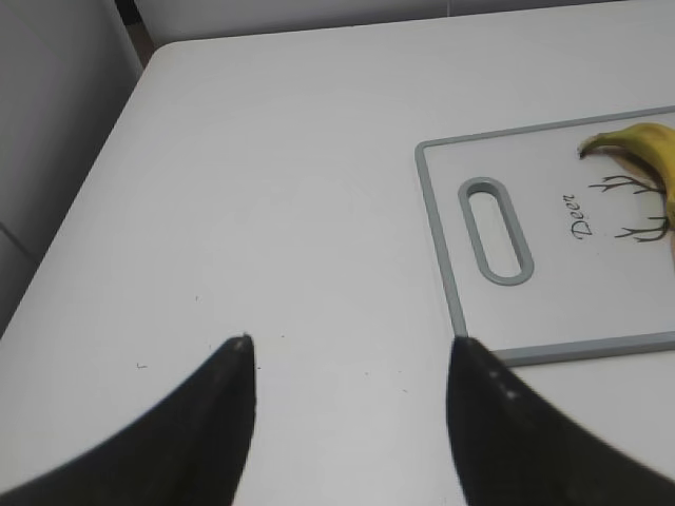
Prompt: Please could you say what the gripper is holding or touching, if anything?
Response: The gripper doesn't appear to be holding or touching anything, as its fingers are open with nothing between them.

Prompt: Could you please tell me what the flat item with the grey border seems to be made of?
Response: It seems to be made of plastic.

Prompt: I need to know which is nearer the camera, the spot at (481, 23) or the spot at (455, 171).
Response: spot at (455, 171)

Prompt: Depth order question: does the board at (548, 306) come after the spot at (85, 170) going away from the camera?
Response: nope

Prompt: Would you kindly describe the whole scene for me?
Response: A white tabletop fills most of the view, with a white and grey board that has a handle slot lying on the right. The board has the word "Deer" and dark antler-like branches printed on it, and a yellow banana is partly visible at the right edge. Two dark, blurry gripper fingers reach in from the bottom.

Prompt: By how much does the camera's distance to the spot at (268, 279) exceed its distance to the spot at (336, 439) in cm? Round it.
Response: 9

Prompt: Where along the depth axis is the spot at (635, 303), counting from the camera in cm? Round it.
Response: 36

